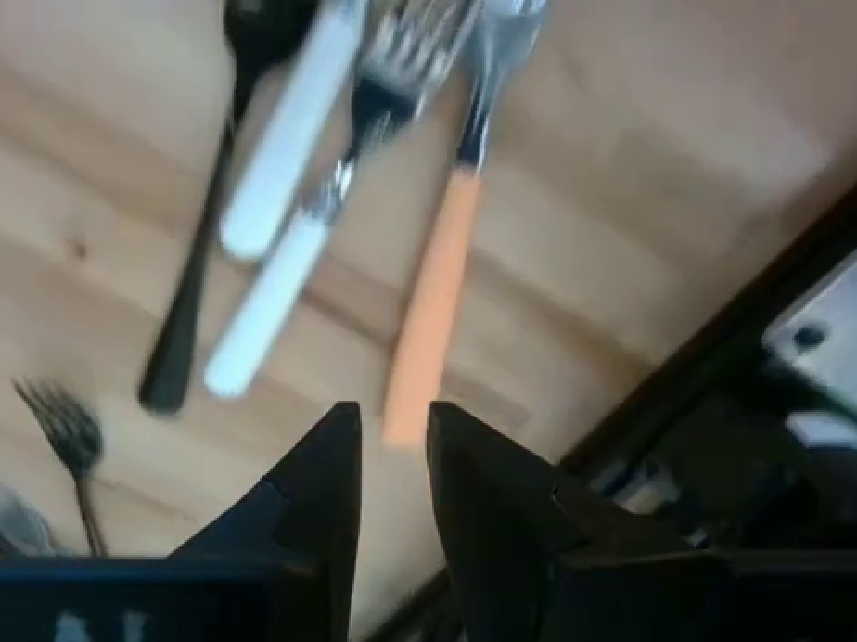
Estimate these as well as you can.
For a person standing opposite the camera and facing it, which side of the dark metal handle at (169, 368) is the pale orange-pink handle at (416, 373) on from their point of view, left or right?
left

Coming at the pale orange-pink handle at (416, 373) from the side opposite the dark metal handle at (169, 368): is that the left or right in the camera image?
right

